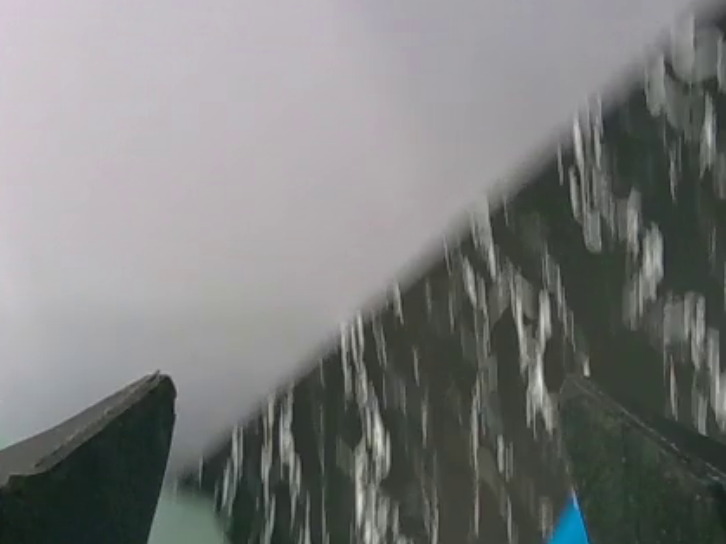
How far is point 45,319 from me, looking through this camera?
0.770 m
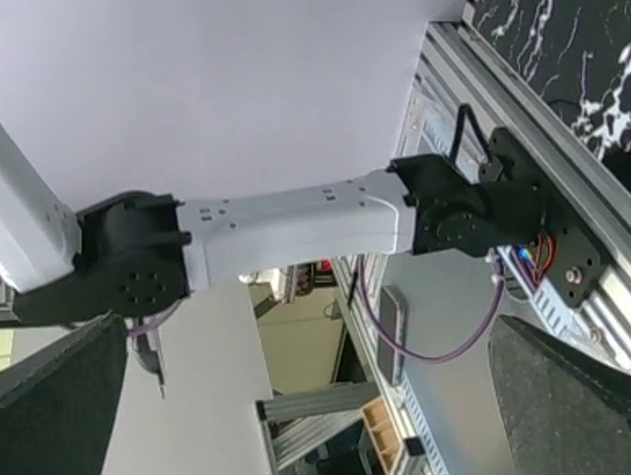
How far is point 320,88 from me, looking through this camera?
0.827 m
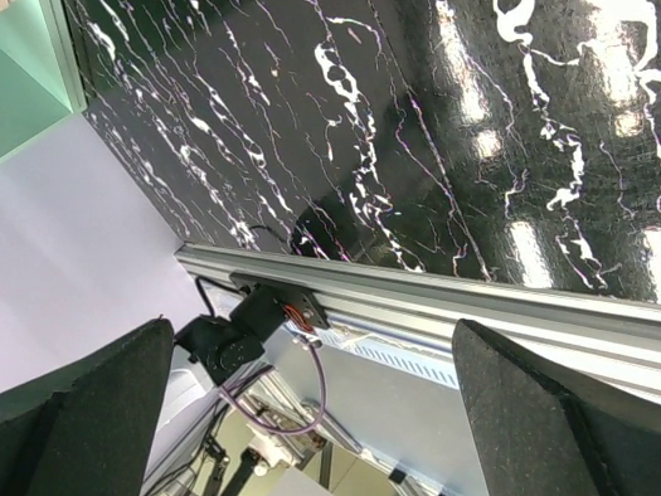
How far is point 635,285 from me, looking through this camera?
0.290 m
